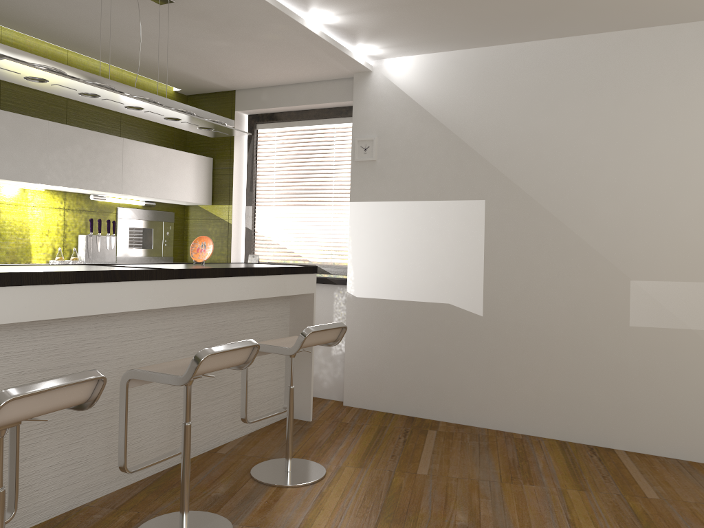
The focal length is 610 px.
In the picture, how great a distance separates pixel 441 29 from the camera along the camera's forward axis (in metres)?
4.07

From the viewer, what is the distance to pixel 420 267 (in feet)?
15.2

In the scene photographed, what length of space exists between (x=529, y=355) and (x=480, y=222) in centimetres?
100

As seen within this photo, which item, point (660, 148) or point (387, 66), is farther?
point (387, 66)

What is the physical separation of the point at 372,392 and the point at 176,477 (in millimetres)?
1883

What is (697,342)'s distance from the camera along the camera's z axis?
3813 millimetres

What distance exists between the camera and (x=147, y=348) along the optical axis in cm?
325

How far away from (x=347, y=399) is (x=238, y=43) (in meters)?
2.81

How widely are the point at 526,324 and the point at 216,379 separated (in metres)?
2.15

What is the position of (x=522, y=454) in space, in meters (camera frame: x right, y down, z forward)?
(1.08, 1.21, 3.87)

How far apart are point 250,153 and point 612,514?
4122mm

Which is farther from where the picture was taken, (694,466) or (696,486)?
(694,466)

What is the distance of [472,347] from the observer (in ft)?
14.6

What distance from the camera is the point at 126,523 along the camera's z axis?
274 centimetres

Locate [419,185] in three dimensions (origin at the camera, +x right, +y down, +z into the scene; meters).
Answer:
(0.51, -0.59, 4.63)

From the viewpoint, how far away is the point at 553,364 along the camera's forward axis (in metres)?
4.20

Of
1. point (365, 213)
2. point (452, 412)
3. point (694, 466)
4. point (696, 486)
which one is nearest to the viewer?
point (696, 486)

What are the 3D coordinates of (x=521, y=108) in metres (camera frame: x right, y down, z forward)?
(1.19, -1.09, 4.28)

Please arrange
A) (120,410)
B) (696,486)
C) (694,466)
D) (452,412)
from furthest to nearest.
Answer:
(452,412), (694,466), (696,486), (120,410)

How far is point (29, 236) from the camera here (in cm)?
437

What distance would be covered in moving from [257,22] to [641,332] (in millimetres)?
3152

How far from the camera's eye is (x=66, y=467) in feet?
9.28

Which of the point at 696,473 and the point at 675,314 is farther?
the point at 675,314
